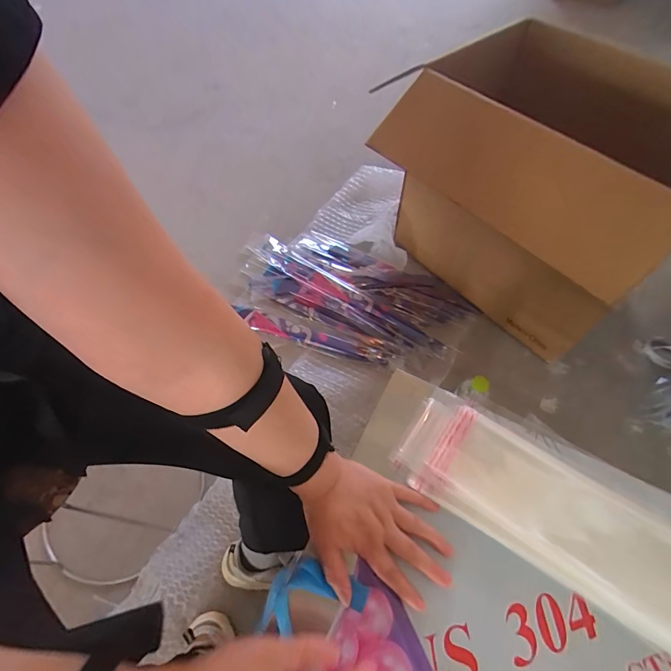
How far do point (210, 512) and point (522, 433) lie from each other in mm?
679

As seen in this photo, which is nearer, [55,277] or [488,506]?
[55,277]

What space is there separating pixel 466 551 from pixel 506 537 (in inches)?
1.81

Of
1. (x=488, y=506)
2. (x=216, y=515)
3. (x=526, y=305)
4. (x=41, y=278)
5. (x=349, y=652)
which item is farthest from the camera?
(x=526, y=305)

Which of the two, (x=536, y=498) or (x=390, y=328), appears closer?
(x=536, y=498)

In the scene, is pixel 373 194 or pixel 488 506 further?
pixel 373 194

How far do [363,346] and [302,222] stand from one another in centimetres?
87.1

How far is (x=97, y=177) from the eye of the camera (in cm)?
17.4

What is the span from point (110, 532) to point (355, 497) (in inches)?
27.43

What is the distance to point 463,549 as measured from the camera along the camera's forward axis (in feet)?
1.316

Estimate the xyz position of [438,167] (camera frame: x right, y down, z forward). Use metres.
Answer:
(0.337, -0.552, 1.240)

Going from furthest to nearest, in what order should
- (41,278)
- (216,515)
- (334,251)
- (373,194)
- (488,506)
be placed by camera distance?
(373,194) → (334,251) → (216,515) → (488,506) → (41,278)

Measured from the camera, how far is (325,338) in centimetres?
103.6

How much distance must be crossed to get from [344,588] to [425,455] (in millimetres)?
161

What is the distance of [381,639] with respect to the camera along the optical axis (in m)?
0.362

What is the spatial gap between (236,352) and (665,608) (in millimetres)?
476

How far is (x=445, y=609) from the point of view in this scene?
1.237 feet

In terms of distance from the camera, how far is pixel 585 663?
0.356 metres

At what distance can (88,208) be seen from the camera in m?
0.170

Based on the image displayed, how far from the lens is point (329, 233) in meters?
1.232

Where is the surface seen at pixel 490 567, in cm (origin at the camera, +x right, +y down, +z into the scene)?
(16.1, 24.2, 39.3)

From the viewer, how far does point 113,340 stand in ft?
0.667

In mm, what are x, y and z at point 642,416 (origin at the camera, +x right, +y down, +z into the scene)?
(749, 197, 920)
